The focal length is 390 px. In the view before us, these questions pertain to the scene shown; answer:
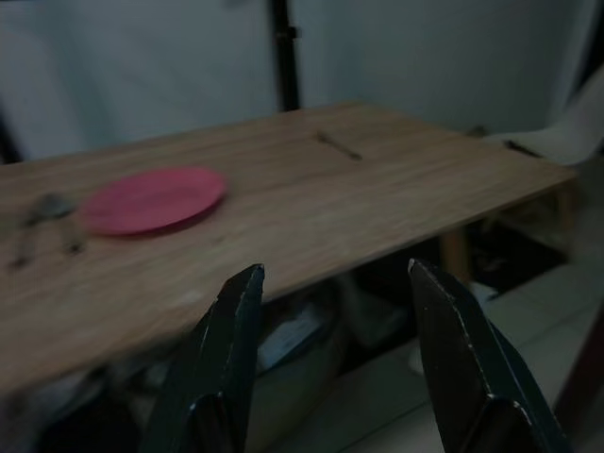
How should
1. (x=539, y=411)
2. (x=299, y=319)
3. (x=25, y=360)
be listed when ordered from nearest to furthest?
1. (x=539, y=411)
2. (x=25, y=360)
3. (x=299, y=319)

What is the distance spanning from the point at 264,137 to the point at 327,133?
4.99 inches

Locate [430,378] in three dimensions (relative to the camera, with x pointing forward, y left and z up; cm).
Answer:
(9.1, -3.0, -3.7)

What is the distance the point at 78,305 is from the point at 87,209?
0.182m

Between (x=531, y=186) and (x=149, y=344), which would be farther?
(x=531, y=186)

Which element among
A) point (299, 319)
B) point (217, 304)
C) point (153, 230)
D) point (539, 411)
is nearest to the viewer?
point (539, 411)

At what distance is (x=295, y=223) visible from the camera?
47.7 cm

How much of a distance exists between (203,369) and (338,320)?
0.715 m

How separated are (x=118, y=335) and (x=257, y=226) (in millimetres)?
200

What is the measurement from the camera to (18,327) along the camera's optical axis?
345 millimetres

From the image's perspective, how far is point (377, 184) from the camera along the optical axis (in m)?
0.557

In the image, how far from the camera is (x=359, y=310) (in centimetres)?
95.0

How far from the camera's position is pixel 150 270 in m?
0.409

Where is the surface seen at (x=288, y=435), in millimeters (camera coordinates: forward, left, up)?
(858, 38, -475)

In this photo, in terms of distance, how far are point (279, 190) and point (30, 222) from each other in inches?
13.30

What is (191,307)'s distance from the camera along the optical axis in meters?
0.359

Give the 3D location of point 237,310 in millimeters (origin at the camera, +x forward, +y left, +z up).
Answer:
(85, 15, -19)

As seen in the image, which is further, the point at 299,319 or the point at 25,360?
the point at 299,319

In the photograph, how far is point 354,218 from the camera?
0.480m

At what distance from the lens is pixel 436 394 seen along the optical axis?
8.7 cm

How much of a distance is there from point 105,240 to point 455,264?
548 millimetres

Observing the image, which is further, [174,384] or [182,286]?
[182,286]

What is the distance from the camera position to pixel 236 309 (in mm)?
85
